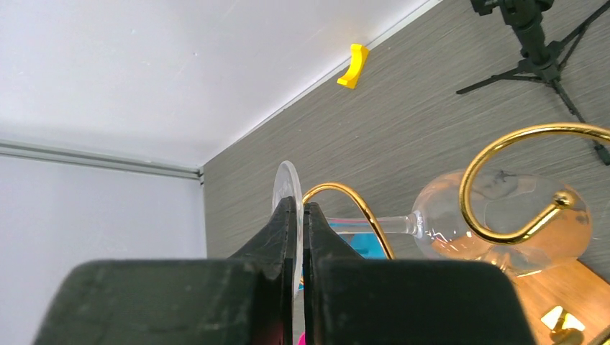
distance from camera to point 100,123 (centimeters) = 69.7
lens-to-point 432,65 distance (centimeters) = 48.2
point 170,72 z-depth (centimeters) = 58.4
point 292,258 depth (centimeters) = 8.2
